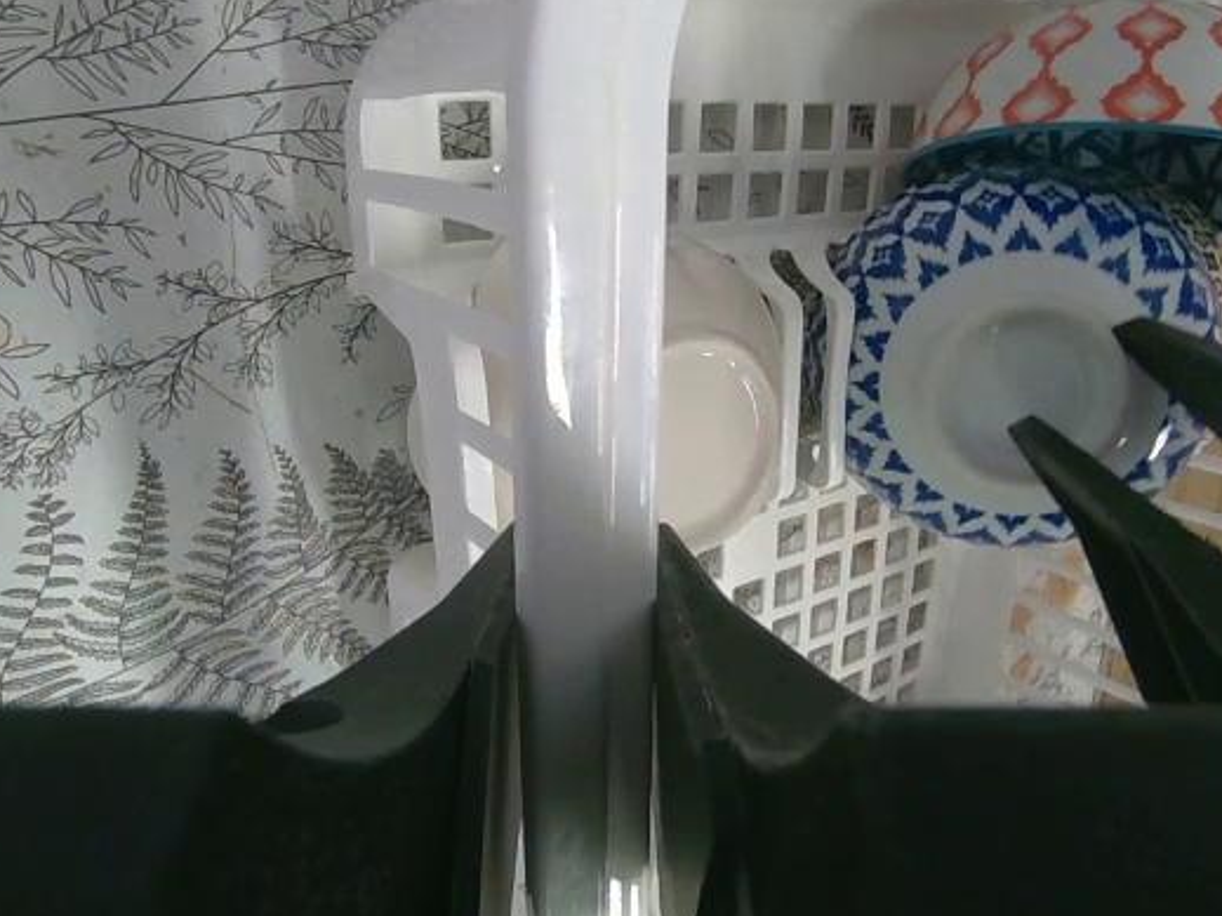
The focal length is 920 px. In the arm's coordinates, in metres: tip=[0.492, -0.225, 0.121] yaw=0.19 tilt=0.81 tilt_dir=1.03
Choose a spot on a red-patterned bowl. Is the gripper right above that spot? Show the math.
Red-patterned bowl: at (1145, 81)
Spot straight below the gripper: (476, 462)
Error right in the image ≈ 0.164 m
Error up in the image ≈ 0.073 m
Image right, in the arm's axes = (cos(yaw), sin(yaw)) = (cos(0.19), sin(0.19)) = (0.982, 0.189)
Image up, in the arm's axes = (-sin(yaw), cos(yaw)) = (-0.189, 0.982)
Move = error right × image right + error up × image up = 0.164 × (0.982, 0.189) + 0.073 × (-0.189, 0.982) = (0.147, 0.103) m
New position = tip + move = (0.492, -0.225) + (0.147, 0.103) = (0.639, -0.122) m
Length of the move = √(0.147² + 0.103²) = 0.179 m
Lined up (within 0.02 m)? 0.179 ≥ 0.02, so no
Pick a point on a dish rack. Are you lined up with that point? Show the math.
Dish rack: at (726, 29)
Spot straight below the gripper: (476, 462)
Error right in the image ≈ 0.107 m
Error up in the image ≈ 0.088 m
Image right, in the arm's axes = (cos(yaw), sin(yaw)) = (cos(0.19), sin(0.19)) = (0.982, 0.189)
Image up, in the arm's axes = (-sin(yaw), cos(yaw)) = (-0.189, 0.982)
Move = error right × image right + error up × image up = 0.107 × (0.982, 0.189) + 0.088 × (-0.189, 0.982) = (0.088, 0.107) m
New position = tip + move = (0.492, -0.225) + (0.088, 0.107) = (0.580, -0.118) m
Length of the move = √(0.088² + 0.107²) = 0.139 m
Lined up (within 0.02 m)? 0.139 ≥ 0.02, so no
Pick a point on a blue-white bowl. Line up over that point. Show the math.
Blue-white bowl: at (992, 281)
Spot straight below the gripper: (476, 462)
Error right in the image ≈ 0.134 m
Error up in the image ≈ 0.026 m
Image right, in the arm's axes = (cos(yaw), sin(yaw)) = (cos(0.19), sin(0.19)) = (0.982, 0.189)
Image up, in the arm's axes = (-sin(yaw), cos(yaw)) = (-0.189, 0.982)
Move = error right × image right + error up × image up = 0.134 × (0.982, 0.189) + 0.026 × (-0.189, 0.982) = (0.127, 0.051) m
New position = tip + move = (0.492, -0.225) + (0.127, 0.051) = (0.619, -0.174) m
Length of the move = √(0.127² + 0.051²) = 0.137 m
Lined up already (within 0.02 m)? 0.137 ≥ 0.02, so no
